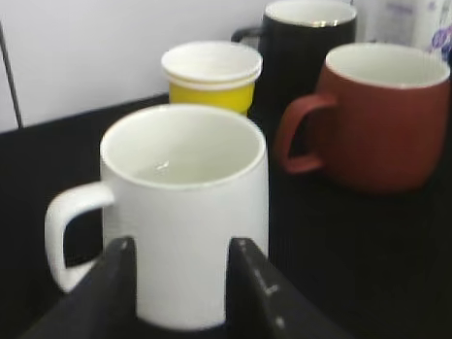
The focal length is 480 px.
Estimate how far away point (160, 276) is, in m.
0.215
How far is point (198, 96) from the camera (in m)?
0.323
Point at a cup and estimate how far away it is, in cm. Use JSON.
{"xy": [376, 109], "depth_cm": 30.8}
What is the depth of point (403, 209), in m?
0.319
